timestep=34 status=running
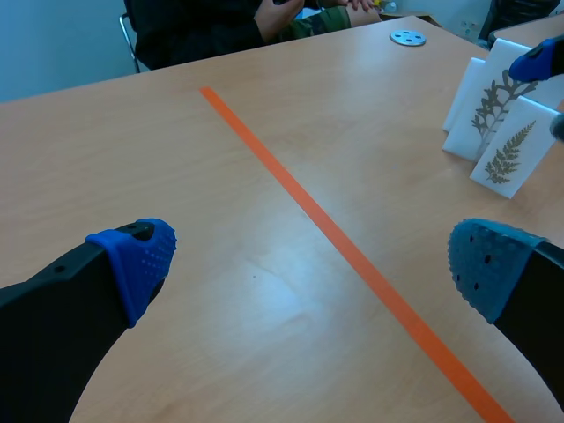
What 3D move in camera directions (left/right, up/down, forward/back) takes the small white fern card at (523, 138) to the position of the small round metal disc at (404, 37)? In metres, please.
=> 0.024 m left, 0.274 m up, 0.310 m forward
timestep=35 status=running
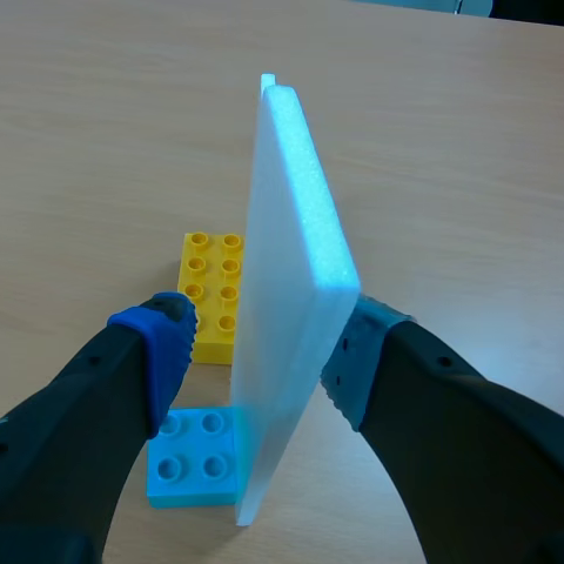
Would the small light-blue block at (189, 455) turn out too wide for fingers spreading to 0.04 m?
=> no
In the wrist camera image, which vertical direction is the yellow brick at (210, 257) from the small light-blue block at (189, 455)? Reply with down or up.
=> up
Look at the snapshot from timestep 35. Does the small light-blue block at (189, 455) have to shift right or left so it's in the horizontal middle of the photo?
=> right
